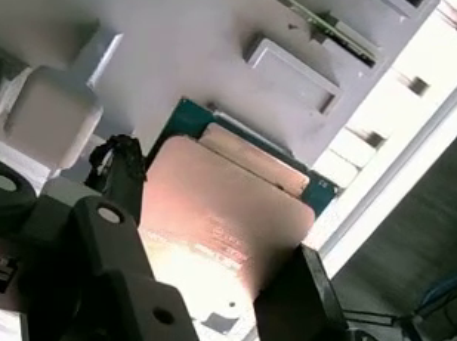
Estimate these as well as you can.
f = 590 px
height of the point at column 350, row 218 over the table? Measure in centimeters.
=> about 0 centimetres
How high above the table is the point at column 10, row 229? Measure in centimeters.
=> about 26 centimetres
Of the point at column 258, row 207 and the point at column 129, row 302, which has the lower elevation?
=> the point at column 258, row 207
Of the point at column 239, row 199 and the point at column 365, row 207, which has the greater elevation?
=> the point at column 239, row 199
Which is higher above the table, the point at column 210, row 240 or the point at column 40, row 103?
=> the point at column 210, row 240
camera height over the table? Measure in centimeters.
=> about 36 centimetres
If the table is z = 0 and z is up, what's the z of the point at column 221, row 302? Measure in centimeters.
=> about 22 centimetres
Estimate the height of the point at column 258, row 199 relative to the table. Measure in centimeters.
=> about 22 centimetres
